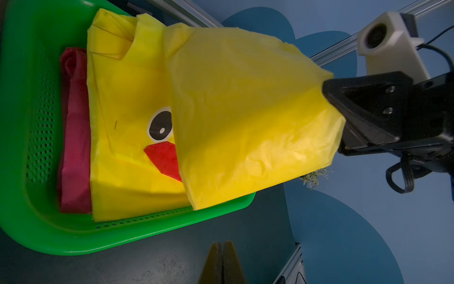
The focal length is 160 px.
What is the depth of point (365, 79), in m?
0.135
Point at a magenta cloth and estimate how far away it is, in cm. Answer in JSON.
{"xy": [73, 182], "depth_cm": 18.6}
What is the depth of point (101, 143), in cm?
20.1
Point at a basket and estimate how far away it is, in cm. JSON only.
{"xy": [46, 26], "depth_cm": 18.0}
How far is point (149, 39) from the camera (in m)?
0.202
